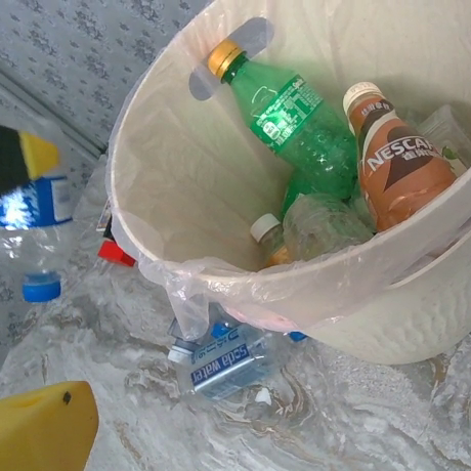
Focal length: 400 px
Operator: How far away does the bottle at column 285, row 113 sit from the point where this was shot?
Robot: Looks like 0.311 meters.
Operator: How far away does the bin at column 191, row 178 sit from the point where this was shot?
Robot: Looks like 0.336 meters.
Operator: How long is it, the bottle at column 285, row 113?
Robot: Probably 0.155 meters.
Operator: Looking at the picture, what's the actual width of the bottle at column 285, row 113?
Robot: That'd be about 0.058 meters.
